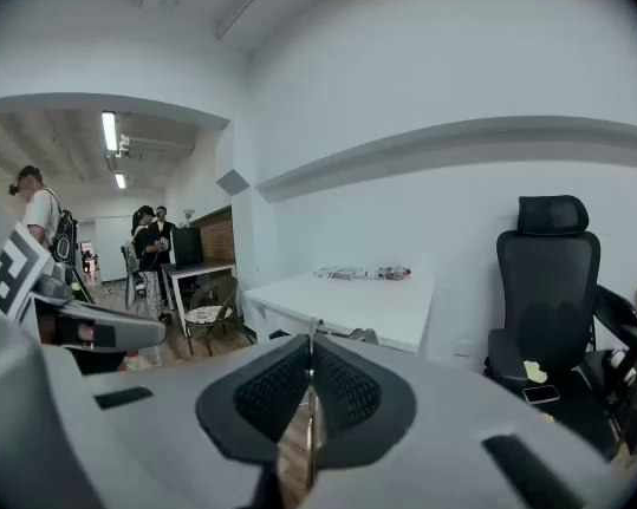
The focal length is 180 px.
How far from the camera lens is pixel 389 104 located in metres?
0.698

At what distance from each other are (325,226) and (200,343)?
5.543ft

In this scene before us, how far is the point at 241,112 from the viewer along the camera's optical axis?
51.29 inches

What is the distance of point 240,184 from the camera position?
146.6cm

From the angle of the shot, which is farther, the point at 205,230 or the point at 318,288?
the point at 205,230

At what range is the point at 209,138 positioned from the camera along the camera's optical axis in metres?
2.188

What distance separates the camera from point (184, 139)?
260.8 cm

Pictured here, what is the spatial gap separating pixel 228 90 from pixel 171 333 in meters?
2.741

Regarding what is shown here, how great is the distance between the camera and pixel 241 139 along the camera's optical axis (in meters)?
1.324

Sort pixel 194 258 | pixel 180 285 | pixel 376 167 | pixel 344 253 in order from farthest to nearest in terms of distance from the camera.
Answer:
1. pixel 180 285
2. pixel 194 258
3. pixel 344 253
4. pixel 376 167

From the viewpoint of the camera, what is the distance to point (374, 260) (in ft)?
3.479

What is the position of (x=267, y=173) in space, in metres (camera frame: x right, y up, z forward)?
(-0.403, 0.652, 1.308)

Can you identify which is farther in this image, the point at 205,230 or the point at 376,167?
the point at 205,230

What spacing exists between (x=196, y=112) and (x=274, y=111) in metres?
0.702

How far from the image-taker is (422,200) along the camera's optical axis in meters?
0.842

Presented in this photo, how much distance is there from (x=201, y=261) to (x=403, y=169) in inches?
101.14

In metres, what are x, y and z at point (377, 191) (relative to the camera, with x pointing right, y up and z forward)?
(0.348, 0.364, 0.984)

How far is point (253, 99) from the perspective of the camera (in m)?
1.329

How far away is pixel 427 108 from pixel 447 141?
0.209 metres

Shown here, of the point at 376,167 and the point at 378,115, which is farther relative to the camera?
the point at 376,167

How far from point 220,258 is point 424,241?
2627 mm

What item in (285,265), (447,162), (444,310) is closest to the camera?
(447,162)

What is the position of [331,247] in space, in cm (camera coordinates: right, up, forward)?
(9.1, 4.9, 123.6)
